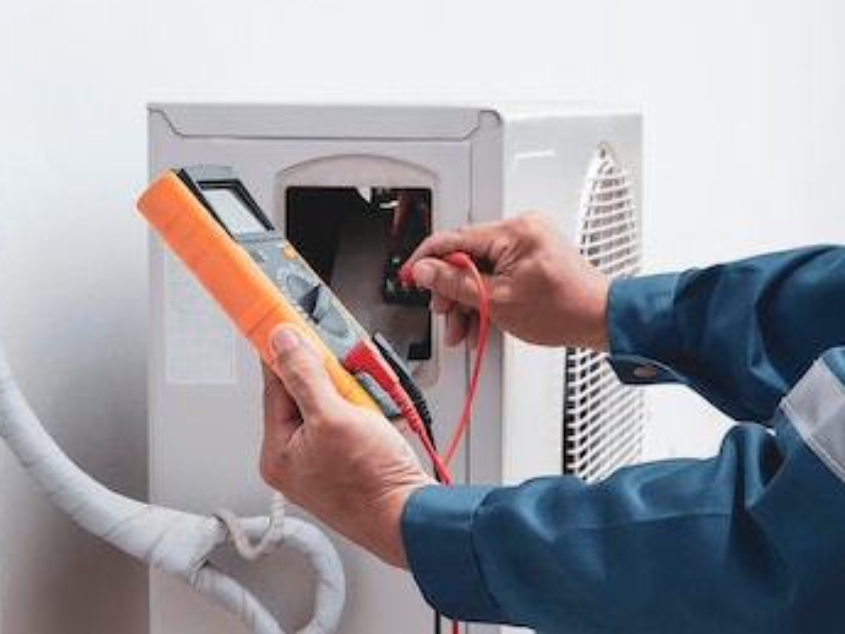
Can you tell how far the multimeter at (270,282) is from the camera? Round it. 5 feet.
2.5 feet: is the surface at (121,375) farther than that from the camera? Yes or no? Yes.
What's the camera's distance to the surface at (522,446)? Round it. 6 feet.
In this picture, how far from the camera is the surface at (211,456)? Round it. 6 feet.
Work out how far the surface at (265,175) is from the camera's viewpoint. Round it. 5 feet.
